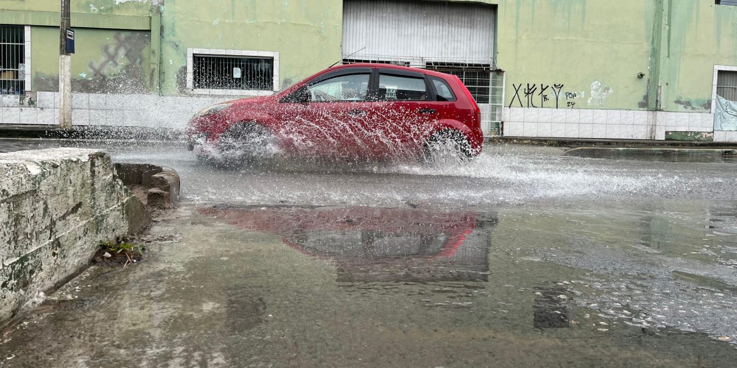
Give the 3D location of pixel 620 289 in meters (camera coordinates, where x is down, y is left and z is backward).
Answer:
(0.60, -1.43, -3.48)

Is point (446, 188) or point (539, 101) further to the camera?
point (539, 101)

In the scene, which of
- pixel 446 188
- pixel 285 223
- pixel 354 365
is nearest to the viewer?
pixel 354 365

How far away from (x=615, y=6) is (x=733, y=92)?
5.31m

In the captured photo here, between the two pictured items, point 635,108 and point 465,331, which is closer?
point 465,331

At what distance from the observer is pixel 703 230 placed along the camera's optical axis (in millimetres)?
5258

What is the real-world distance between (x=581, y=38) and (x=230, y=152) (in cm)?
1417

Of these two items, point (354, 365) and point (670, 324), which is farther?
point (670, 324)

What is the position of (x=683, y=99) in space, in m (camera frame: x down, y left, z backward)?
(-2.75, -10.19, -19.80)

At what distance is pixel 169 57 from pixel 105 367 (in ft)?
52.8

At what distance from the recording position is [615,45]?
763 inches

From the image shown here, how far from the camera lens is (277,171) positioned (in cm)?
857

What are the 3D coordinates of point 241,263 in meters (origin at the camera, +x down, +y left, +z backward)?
(0.50, 0.79, -3.81)

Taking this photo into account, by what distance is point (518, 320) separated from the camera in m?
2.97

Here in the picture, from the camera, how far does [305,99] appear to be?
898 centimetres

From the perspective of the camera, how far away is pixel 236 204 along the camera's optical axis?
5883mm

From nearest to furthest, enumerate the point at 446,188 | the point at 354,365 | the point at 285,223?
the point at 354,365 < the point at 285,223 < the point at 446,188

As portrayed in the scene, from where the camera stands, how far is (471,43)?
1936 centimetres

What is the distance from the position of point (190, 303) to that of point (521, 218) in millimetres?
3351

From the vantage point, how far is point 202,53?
1736cm

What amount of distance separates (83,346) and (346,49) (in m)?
16.9

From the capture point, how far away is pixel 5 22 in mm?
16719

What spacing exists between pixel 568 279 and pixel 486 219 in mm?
1843
